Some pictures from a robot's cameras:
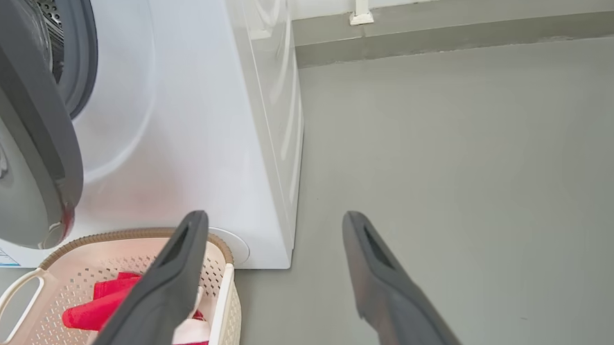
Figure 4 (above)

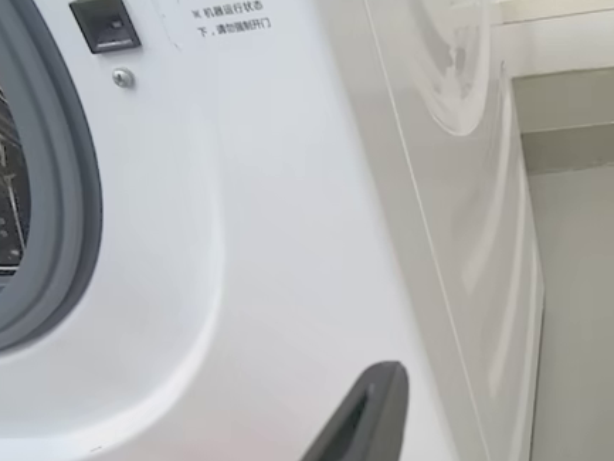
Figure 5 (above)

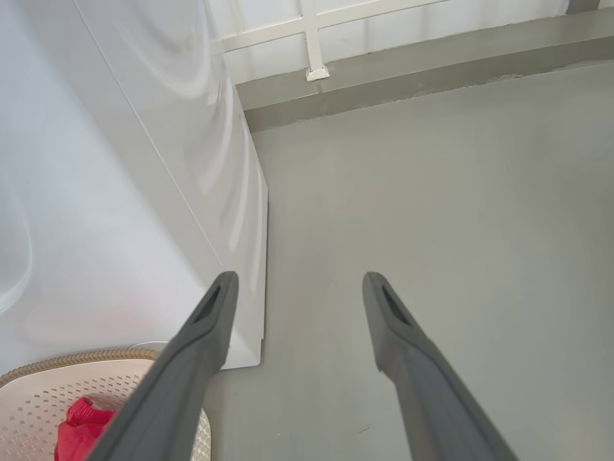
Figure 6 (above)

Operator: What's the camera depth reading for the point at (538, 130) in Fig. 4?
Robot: 74.0 cm
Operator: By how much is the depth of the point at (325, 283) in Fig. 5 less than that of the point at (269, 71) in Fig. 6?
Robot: 68.9 cm
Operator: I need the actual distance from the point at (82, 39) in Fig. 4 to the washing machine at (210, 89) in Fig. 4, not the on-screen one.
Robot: 13.7 cm
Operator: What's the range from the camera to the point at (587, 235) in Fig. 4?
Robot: 55.2 cm
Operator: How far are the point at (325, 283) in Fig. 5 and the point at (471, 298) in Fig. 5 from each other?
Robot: 15.0 cm
